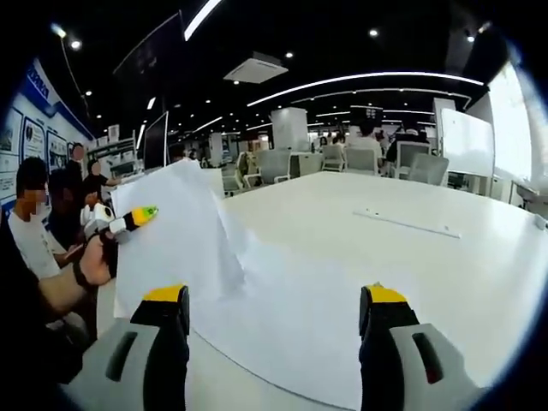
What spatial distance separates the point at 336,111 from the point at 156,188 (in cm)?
588.4

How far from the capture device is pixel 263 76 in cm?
292.8

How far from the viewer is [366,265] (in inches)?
9.48

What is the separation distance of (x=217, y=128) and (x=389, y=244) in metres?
5.397

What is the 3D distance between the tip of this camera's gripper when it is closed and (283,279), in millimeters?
119

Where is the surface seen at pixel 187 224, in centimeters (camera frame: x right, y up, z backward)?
(-13.7, -2.7, -25.9)

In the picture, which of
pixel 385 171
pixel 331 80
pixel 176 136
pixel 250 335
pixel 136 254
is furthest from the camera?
pixel 176 136

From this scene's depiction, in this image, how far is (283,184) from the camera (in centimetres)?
82.4

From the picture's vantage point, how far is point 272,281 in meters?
0.237

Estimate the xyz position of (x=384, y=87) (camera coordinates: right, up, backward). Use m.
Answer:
(3.088, 3.349, -3.485)

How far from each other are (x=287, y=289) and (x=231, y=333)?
9.3 centimetres

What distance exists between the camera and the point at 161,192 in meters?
0.308

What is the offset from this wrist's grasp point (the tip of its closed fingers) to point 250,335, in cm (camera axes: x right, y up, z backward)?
(-3.6, -7.8, -2.5)

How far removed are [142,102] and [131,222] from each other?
477.1cm

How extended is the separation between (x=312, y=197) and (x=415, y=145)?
1.743 meters

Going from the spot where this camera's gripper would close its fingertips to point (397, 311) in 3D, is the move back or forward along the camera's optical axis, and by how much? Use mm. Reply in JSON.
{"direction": "back", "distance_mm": 64}

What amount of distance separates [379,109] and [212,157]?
13.928 feet

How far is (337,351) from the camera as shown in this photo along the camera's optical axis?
12.2cm

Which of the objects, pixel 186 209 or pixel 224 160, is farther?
pixel 224 160

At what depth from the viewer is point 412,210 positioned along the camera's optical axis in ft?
1.314

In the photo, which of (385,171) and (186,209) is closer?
(186,209)

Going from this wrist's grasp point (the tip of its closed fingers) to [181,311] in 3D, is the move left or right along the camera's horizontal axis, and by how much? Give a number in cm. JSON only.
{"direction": "left", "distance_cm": 6.1}

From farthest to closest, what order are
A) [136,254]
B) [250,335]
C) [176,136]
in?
[176,136]
[136,254]
[250,335]

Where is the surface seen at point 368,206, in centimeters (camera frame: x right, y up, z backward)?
(26.9, 0.2, -46.5)

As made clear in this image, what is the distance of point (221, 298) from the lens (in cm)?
20.6

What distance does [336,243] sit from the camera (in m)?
0.311
